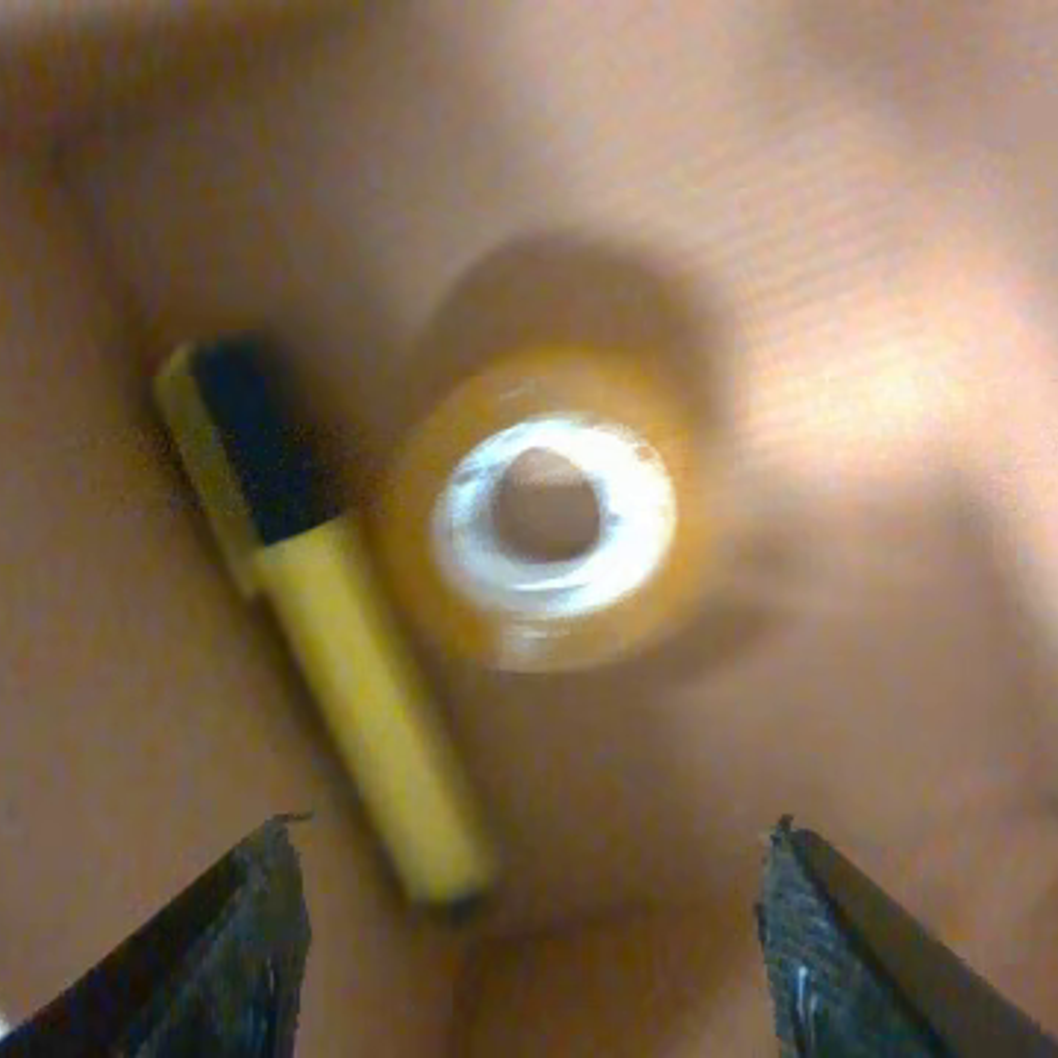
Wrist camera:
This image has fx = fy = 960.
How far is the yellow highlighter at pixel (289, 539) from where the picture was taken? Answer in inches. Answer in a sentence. The yellow highlighter at pixel (289, 539) appears at a camera distance of 6.6 inches.
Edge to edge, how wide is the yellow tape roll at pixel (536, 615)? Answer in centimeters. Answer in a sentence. The width of the yellow tape roll at pixel (536, 615) is 5.7 centimeters.
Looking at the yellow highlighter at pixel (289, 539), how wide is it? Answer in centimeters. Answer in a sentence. The yellow highlighter at pixel (289, 539) has a width of 2.0 centimeters.
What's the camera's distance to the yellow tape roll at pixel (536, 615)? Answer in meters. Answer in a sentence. From the viewpoint of this photo, the yellow tape roll at pixel (536, 615) is 0.170 meters away.
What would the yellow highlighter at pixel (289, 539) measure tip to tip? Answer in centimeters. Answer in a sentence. The longest measurement of the yellow highlighter at pixel (289, 539) is around 12.1 centimeters.
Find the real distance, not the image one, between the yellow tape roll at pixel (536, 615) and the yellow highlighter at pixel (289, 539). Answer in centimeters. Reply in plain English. Straight-line distance, the yellow tape roll at pixel (536, 615) to the yellow highlighter at pixel (289, 539): 4.5 centimeters.
